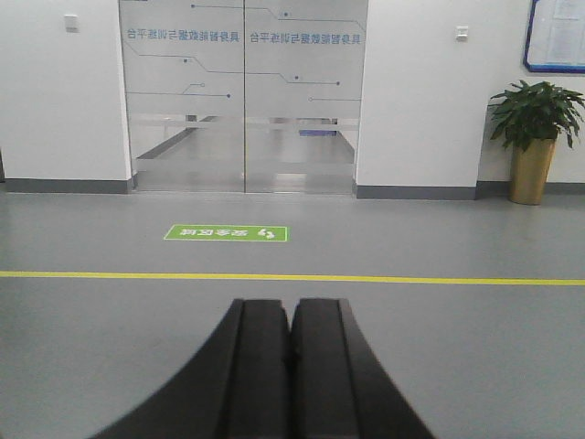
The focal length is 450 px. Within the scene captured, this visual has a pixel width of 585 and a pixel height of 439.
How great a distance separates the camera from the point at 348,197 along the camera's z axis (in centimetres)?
364.5

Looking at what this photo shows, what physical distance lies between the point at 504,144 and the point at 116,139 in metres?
3.014

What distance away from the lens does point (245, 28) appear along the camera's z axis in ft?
10.989

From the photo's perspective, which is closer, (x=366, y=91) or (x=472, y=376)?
(x=472, y=376)

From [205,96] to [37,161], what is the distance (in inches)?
55.59

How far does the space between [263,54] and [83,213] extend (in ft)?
5.741

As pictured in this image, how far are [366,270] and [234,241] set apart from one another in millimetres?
814

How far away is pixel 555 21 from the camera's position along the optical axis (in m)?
3.485

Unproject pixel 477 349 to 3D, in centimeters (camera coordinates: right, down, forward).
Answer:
(72.2, 56.5, 170.3)

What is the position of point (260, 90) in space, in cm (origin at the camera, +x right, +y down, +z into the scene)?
(-19.1, -84.8, 346.5)

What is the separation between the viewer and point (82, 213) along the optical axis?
3159mm

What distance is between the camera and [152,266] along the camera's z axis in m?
2.346

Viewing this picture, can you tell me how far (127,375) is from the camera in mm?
1522

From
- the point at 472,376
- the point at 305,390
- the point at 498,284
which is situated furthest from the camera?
the point at 498,284

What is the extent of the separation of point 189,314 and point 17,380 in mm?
647

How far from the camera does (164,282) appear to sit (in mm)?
2177

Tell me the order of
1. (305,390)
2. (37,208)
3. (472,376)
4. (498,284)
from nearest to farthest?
(305,390)
(472,376)
(498,284)
(37,208)

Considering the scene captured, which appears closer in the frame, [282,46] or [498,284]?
[498,284]

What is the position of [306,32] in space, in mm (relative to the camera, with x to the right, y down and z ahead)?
(156, -1248, 3354)

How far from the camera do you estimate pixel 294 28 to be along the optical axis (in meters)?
3.346

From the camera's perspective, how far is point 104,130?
136.69 inches

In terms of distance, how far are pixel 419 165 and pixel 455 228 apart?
2.449 ft
